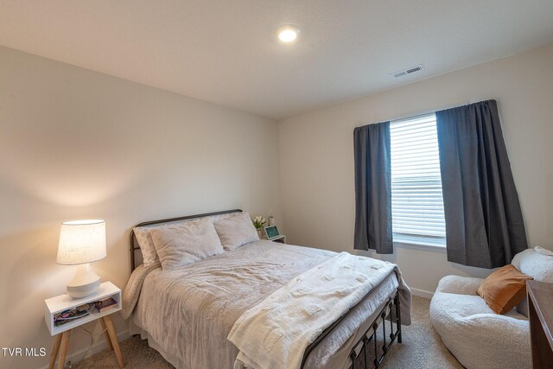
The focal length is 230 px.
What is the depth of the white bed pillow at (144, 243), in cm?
224.8
